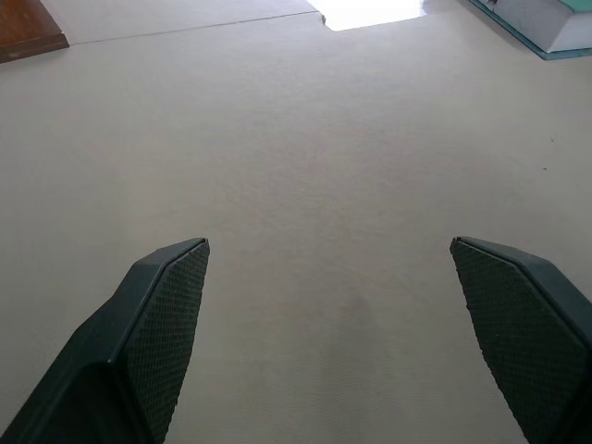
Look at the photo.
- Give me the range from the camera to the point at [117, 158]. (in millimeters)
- 161 mm
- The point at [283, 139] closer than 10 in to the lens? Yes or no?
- yes
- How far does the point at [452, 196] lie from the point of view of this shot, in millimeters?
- 159 mm
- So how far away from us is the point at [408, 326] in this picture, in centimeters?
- 12.0 cm
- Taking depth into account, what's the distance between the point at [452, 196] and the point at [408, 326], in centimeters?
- 6.8 cm
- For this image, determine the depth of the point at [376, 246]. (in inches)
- 5.6 in
